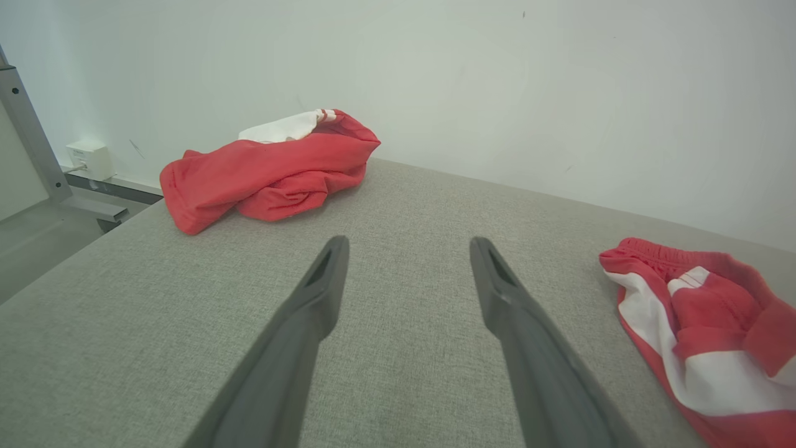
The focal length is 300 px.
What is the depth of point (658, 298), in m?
0.236
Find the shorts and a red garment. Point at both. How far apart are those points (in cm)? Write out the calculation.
Shorts: at (697, 323), depth ~ 21.3 cm
Red garment: at (268, 168), depth ~ 29.4 cm
Gap in the image plane ~ 37.3 cm
Depth gap = 29.4 - 21.3 = 8.1 cm
Straight-line distance = sqrt(gap in the image plane**2 + depth gap**2) = sqrt(37.3**2 + 8.1**2) = 38.2 cm
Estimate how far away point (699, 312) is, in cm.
21.6
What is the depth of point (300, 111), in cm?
64.9
